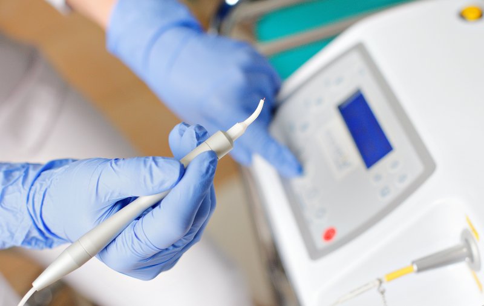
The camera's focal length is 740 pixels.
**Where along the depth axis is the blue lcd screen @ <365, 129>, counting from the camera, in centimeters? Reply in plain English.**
The blue lcd screen @ <365, 129> sits 69.9 cm from the camera.

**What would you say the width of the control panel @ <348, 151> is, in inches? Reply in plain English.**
The physical width of the control panel @ <348, 151> comes out to 5.9 in.

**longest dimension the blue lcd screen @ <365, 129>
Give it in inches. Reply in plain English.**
From one end to the other, the blue lcd screen @ <365, 129> is roughly 2.6 in.

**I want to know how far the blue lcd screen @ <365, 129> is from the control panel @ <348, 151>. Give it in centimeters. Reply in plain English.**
The 3D distance between the blue lcd screen @ <365, 129> and the control panel @ <348, 151> comes to 2.6 cm.

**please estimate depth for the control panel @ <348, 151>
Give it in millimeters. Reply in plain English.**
The control panel @ <348, 151> is at a depth of 705 mm.

